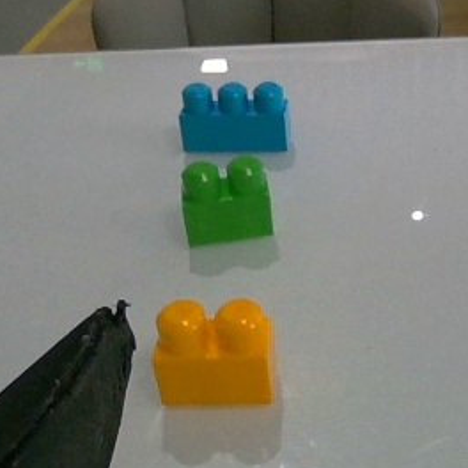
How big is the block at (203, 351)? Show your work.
Actual span ≈ 6.4 cm
Edges: (155, 351), (273, 351)
Span in the image = 273 - 155 = 118 px
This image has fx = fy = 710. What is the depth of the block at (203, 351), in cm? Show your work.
Depth = focal length · actual span / span in the image = 710 · 6.4 / 118 = 38.5 cm
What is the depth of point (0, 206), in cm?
59.2
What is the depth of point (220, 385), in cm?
38.6
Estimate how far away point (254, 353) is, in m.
0.372
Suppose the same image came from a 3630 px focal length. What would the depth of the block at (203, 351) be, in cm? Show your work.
Depth = focal length · actual span / span in the image = 3630 · 6.4 / 118 = 196.9 cm
